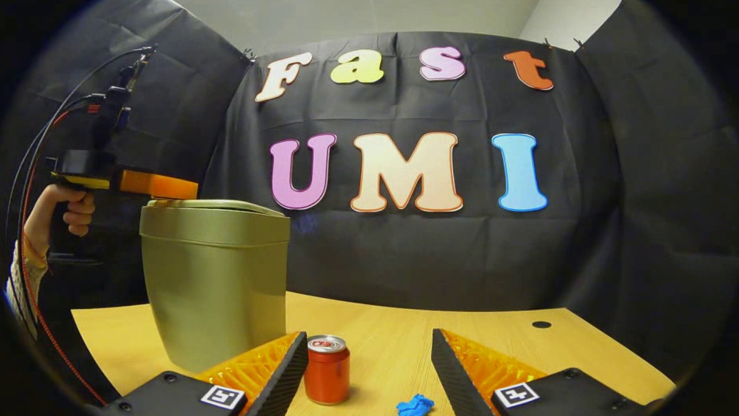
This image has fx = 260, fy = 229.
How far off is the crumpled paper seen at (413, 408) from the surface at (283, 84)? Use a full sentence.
A string stretched from the surface at (283, 84) to the crumpled paper seen at (413, 408) would measure 53.8 in.
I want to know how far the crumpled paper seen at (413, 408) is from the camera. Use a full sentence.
As far as I can tell, the crumpled paper seen at (413, 408) is 8.2 in from the camera.
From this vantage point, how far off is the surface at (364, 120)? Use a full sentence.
The surface at (364, 120) lies at roughly 34.4 in from the camera.
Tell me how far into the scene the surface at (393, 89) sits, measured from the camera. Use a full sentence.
The surface at (393, 89) lies at roughly 34.3 in from the camera.
